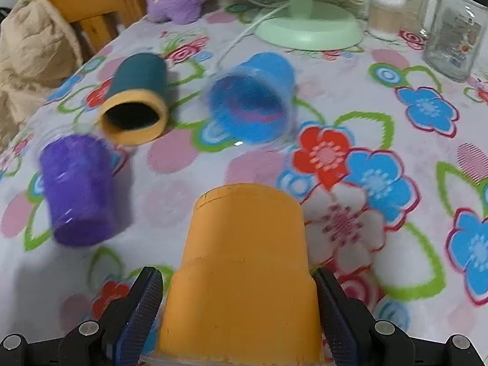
Input: What's the grasp width for the orange cup at (242, 297)?
Output: about 4.7 cm
Input: Of the blue cup at (249, 100) and the beige coat, which is a longer way from the camera?
Output: the beige coat
Input: How far does the camera sit from the orange cup at (242, 297)?
Output: about 8.1 cm
